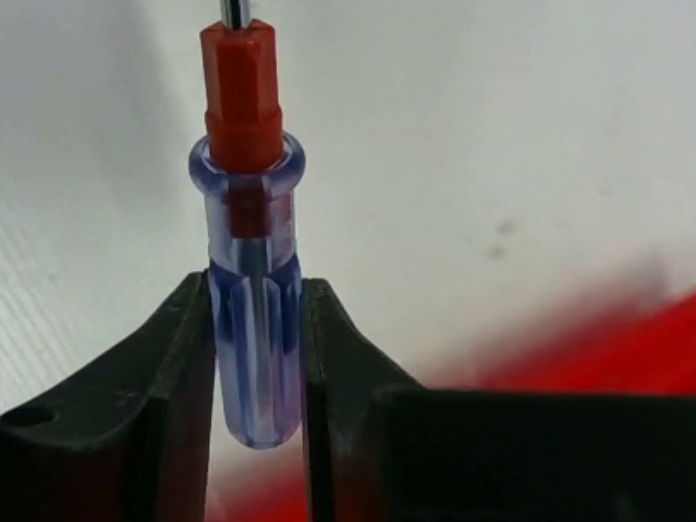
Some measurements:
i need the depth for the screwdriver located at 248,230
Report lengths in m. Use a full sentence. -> The camera is separated from the screwdriver located at 248,230 by 0.126 metres.
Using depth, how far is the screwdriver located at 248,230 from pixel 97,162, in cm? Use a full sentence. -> Measured point to point, the screwdriver located at 248,230 and pixel 97,162 are 11.3 centimetres apart.
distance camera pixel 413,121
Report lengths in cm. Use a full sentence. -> The z-distance from the camera to pixel 413,121 is 25.4 centimetres.
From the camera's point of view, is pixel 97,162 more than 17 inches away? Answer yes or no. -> No.
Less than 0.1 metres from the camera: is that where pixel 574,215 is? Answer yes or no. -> No.
